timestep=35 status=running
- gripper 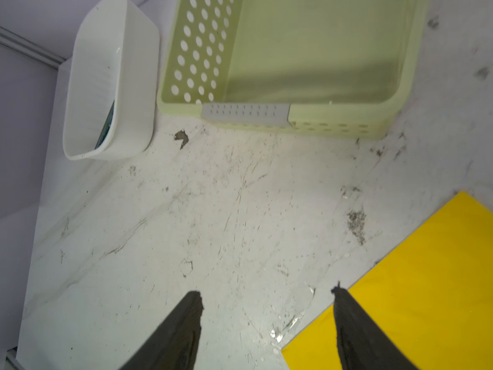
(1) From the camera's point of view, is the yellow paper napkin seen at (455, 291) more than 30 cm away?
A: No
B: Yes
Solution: A
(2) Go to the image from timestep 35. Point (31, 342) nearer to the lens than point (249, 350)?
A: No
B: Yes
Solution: A
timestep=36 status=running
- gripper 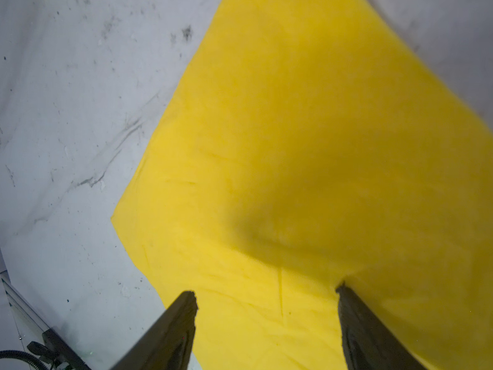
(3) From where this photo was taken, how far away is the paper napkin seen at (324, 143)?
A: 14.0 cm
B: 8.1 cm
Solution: B
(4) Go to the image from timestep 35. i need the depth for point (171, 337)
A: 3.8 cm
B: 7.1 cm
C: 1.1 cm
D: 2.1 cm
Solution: B
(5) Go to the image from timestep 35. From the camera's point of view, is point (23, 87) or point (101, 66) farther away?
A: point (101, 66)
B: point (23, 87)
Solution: B
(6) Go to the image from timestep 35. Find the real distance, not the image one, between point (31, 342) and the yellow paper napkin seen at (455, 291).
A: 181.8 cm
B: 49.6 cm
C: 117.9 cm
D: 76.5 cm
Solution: D
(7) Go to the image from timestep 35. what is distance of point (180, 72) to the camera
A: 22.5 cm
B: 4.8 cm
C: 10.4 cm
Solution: A
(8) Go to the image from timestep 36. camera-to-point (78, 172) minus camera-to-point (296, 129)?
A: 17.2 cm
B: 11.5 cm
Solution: B
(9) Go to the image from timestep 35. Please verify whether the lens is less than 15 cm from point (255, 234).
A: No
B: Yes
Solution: A
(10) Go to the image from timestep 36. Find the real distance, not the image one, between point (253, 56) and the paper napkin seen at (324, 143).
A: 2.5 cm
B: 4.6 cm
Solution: B
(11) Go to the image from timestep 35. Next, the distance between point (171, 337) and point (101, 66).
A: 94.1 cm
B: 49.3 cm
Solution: B
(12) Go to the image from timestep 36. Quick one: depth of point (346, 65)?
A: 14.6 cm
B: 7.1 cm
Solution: B
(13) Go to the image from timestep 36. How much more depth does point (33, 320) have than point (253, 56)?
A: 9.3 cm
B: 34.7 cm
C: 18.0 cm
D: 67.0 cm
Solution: B
